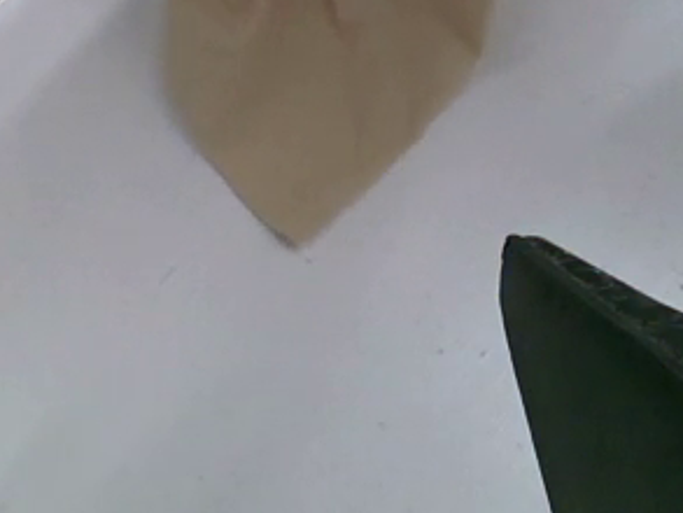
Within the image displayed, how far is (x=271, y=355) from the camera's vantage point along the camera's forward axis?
471 mm

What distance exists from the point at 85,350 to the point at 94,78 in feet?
0.62

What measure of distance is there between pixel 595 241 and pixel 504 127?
0.08 m

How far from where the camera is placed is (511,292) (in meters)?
0.15

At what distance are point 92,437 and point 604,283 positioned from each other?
0.41 m

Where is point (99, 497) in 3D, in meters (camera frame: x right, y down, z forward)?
(-0.124, 0.122, 0.468)

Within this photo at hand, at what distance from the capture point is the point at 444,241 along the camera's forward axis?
1.531 feet

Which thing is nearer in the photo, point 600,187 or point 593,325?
point 593,325

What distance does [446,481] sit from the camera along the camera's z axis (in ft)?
1.39

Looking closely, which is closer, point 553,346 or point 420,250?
point 553,346

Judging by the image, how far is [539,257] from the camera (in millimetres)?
135

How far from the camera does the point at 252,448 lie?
455mm

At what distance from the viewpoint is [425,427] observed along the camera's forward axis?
0.43 m

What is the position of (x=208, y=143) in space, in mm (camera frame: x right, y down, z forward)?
(-79, -67, 533)

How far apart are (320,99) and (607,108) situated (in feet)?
0.51

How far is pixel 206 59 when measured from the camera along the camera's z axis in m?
0.55

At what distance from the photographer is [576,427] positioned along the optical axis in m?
0.12

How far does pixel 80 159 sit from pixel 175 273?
0.11m

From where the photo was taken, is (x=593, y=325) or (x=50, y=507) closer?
(x=593, y=325)

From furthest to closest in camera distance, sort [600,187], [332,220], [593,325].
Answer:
[332,220]
[600,187]
[593,325]

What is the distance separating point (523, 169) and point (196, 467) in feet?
0.72

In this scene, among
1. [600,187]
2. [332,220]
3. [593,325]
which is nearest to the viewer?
[593,325]

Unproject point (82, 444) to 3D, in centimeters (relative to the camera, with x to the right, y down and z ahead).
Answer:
(-13.7, 9.8, 48.3)
